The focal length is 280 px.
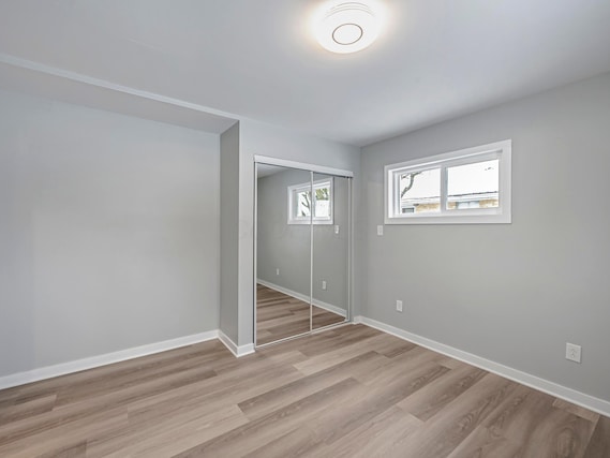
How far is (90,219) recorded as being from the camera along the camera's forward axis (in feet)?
8.10

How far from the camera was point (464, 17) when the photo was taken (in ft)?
4.84

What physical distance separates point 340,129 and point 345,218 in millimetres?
1129

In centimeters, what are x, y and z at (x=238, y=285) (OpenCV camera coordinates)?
(-68, 58, 281)

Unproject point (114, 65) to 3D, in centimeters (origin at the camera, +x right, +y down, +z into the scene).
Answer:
(-131, -112, 188)

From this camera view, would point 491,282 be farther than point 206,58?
Yes

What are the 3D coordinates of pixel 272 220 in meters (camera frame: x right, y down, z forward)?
(-0.36, -0.10, 3.10)

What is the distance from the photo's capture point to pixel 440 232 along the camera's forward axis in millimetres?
2935

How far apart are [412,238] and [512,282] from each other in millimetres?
1009

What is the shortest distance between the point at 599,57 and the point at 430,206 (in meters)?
1.63

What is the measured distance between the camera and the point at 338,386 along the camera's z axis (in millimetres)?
2278

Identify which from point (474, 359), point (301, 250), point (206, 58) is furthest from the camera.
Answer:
point (301, 250)

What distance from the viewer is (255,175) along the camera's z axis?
2.87m

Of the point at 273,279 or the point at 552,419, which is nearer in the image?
the point at 552,419

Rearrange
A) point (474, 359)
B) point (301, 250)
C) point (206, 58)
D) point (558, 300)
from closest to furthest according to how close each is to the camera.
point (206, 58) < point (558, 300) < point (474, 359) < point (301, 250)

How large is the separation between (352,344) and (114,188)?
289cm

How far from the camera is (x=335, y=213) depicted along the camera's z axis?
3.57 meters

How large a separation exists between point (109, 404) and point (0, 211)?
5.58 feet

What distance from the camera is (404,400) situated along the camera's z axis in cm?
211

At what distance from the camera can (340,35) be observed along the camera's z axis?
1521mm

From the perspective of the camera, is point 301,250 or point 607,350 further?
point 301,250

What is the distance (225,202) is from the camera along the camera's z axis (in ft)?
10.0

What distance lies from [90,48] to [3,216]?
150cm
